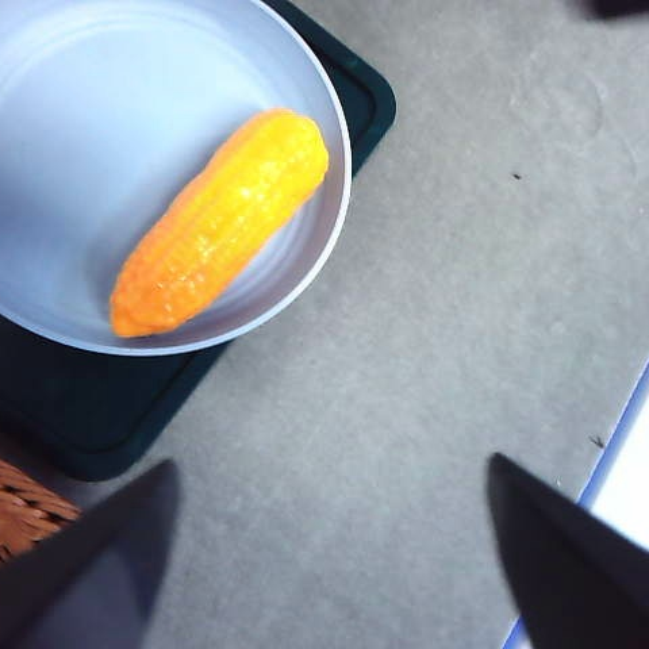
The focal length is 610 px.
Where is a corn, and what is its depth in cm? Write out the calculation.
Position in the image: (219, 221)
Edge pixels: (119, 336), (310, 121)
Apparent span = √((310 − 119)² + (336 − 121)²) = 288 px
Actual span ≈ 13.5 cm
Distance from the camera = focal length × actual span / apparent span = 610 × 13.5 / 288 = 28.6 cm
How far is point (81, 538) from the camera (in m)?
0.089
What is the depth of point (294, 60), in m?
0.318
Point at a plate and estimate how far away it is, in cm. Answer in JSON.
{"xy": [56, 162], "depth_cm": 30.7}
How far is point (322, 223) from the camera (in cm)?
30.4
